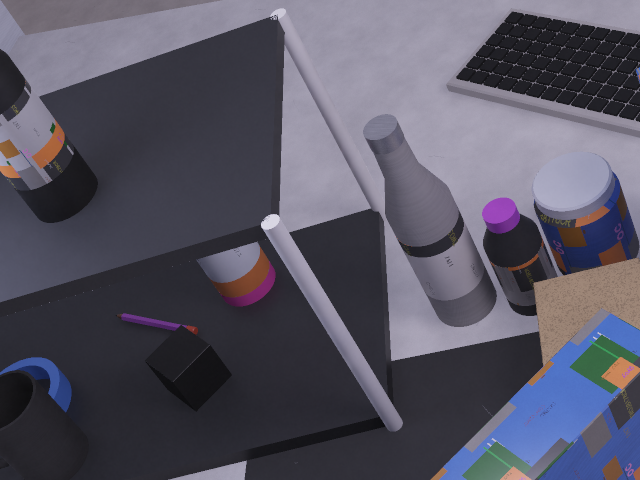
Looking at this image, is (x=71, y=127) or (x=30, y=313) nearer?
(x=71, y=127)

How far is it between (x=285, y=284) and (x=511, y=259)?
0.27 metres

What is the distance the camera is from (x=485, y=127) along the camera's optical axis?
1350 mm

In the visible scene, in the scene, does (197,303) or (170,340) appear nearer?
(170,340)

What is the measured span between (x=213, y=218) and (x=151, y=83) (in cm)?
21.6

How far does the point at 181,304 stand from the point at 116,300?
0.287 feet

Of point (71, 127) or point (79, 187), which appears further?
point (71, 127)

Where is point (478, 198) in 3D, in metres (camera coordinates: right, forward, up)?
(0.159, 1.283, 0.042)

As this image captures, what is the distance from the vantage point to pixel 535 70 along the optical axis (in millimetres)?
1354

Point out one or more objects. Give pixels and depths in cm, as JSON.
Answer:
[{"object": "cube", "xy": [188, 367], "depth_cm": 118.9}]

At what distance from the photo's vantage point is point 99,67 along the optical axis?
1.74 m

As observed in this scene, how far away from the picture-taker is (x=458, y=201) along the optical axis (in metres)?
1.29

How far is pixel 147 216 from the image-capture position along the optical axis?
1016 mm

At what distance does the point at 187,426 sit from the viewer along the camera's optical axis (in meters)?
1.21

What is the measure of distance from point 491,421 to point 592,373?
0.06m

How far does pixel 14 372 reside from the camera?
1.20m

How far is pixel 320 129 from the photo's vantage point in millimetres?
1459

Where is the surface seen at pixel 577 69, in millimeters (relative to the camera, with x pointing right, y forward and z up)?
(268, 1329, 178)
